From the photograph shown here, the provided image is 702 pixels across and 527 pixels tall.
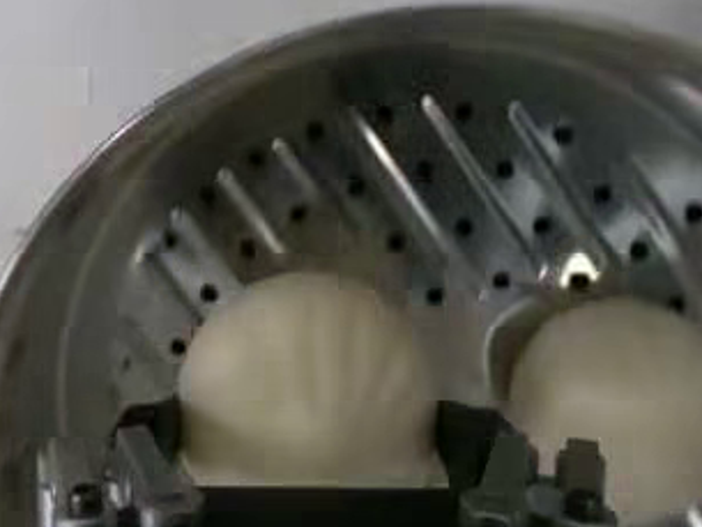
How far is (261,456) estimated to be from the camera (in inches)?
8.58

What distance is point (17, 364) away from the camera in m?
0.240

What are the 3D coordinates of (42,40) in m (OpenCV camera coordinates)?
(-0.170, -0.123, 0.401)

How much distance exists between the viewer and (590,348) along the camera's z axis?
0.260 meters

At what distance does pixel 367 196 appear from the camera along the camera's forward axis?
0.276 m

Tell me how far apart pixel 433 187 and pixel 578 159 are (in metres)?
0.050

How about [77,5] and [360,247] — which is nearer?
[360,247]

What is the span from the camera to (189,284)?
28.4cm

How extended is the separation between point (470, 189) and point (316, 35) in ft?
0.330

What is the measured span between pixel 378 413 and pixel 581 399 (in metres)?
0.073

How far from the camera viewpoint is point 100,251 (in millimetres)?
272

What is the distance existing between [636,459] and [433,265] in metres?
0.090

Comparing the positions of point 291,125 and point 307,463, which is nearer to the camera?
point 307,463

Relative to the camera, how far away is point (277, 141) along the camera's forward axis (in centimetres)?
27.1

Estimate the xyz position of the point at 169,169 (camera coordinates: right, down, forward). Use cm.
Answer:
(-6.6, -3.4, 27.0)

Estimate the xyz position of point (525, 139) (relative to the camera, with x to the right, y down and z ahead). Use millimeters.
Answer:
(60, -43, 272)

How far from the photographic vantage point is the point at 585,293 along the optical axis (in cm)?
28.3

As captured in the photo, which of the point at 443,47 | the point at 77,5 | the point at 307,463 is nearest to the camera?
the point at 307,463

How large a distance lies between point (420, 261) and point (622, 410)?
0.082 m

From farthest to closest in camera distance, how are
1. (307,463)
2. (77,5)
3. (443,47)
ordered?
1. (77,5)
2. (443,47)
3. (307,463)

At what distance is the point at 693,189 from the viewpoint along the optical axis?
0.902ft

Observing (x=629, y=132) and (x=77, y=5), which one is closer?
(x=629, y=132)

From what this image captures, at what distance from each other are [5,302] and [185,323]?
0.281 feet
